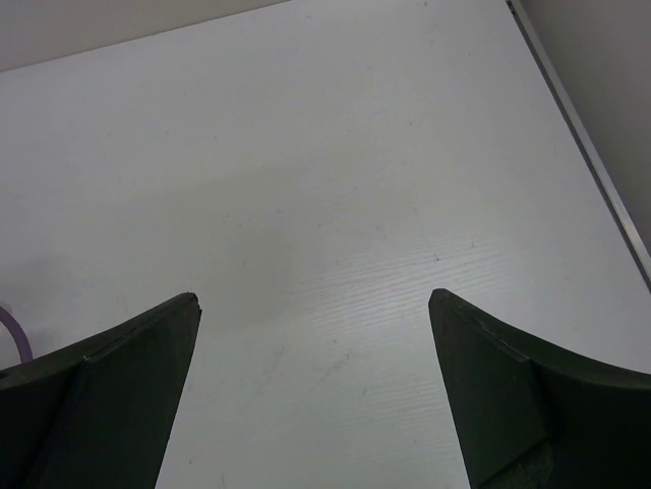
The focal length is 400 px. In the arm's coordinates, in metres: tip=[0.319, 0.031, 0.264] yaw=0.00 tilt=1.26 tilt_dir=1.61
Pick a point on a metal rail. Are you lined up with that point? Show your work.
Metal rail: at (585, 132)
Where the gripper would land if lowered vertically: (351, 364)
Error right in the image ≈ 0.261 m
Error up in the image ≈ 0.237 m
Image right, in the arm's axes = (cos(yaw), sin(yaw)) = (cos(0.00), sin(0.00)) = (1.000, 0.000)
Image up, in the arm's axes = (-sin(yaw), cos(yaw)) = (0.000, 1.000)
Move = error right · image right + error up · image up = 0.261 · (1.000, 0.000) + 0.237 · (0.000, 1.000) = (0.261, 0.237) m
New position = tip + move = (0.319, 0.031) + (0.261, 0.237) = (0.580, 0.268) m
Distance to move = √(0.261² + 0.237²) = 0.353 m
Lined up (within 0.02 m)? 0.353 ≥ 0.02, so no
